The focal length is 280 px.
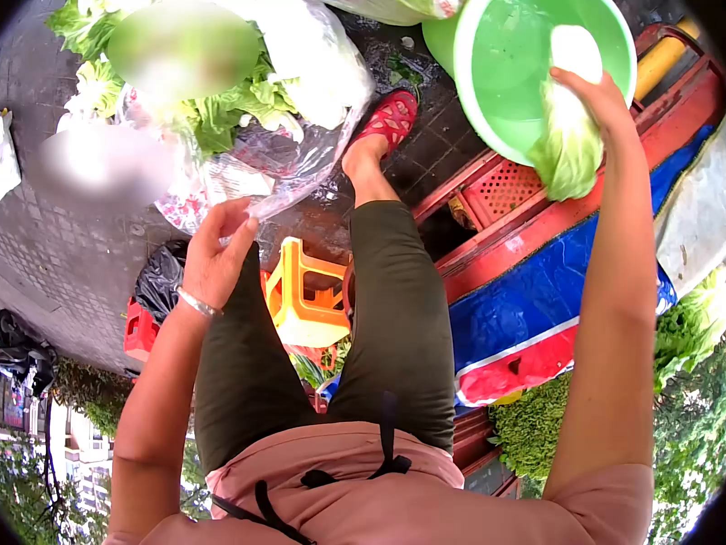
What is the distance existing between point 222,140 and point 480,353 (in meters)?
0.70

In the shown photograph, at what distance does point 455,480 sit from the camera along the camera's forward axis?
0.30m

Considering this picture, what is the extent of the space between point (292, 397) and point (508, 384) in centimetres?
40.6

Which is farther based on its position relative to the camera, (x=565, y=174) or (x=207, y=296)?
(x=565, y=174)

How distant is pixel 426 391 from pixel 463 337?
0.25 metres

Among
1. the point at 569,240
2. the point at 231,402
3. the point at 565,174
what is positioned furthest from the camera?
the point at 569,240

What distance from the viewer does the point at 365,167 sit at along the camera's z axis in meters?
0.58

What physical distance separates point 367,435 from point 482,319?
36.9 cm

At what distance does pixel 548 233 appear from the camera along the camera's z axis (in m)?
0.47

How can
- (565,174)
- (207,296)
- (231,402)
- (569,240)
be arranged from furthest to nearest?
(569,240) → (231,402) → (565,174) → (207,296)

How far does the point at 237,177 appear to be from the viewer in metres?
0.55

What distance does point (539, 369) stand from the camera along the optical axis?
1.439ft

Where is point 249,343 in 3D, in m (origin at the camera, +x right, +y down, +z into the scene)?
(-0.182, 0.113, 0.410)

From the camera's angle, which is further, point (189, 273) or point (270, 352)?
point (270, 352)

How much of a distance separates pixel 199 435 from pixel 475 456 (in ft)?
3.27

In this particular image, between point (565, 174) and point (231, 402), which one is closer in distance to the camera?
point (565, 174)

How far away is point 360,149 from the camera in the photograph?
0.59 meters

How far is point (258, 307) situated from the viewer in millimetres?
469

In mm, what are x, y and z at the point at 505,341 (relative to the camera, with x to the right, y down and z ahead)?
(286, 137, 496)

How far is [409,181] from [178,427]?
0.79 metres

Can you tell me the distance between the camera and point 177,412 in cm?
21.1

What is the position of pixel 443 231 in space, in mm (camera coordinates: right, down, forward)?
(259, -132, 867)

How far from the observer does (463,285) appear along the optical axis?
0.60 metres
